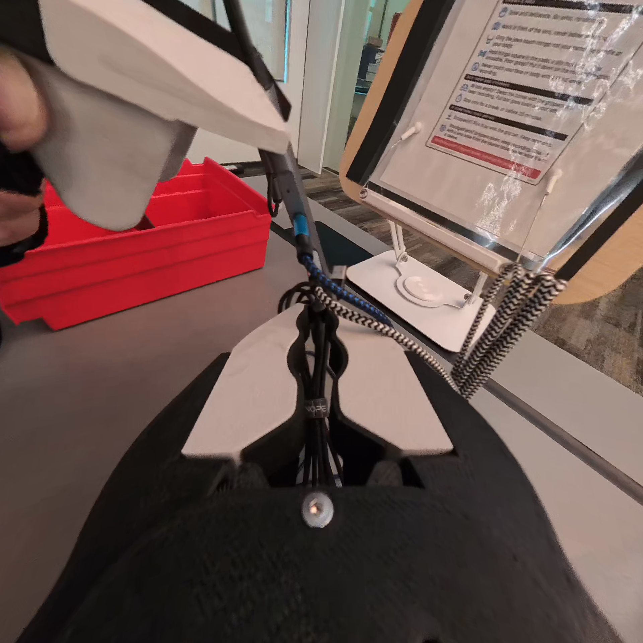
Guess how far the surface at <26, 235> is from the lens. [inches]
4.5
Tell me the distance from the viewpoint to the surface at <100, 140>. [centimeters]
7.4
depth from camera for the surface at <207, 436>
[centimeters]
6.7
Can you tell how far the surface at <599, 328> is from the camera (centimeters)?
175.2
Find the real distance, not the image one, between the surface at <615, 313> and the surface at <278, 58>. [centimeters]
362.3
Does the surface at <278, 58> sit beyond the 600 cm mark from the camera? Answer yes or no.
no
